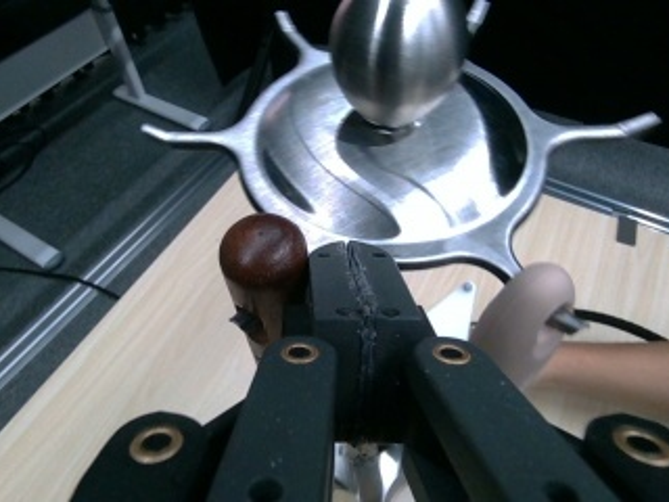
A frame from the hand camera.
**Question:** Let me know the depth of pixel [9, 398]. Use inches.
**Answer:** 45.9 in.

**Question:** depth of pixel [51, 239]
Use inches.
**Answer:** 57.8 in.

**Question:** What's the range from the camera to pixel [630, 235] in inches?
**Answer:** 23.6 in.

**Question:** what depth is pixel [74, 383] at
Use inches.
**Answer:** 19.2 in.

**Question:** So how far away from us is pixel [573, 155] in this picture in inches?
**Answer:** 62.5 in.

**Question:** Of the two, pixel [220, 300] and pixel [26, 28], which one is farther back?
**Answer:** Pixel [26, 28].

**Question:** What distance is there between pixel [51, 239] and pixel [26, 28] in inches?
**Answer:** 27.6 in.

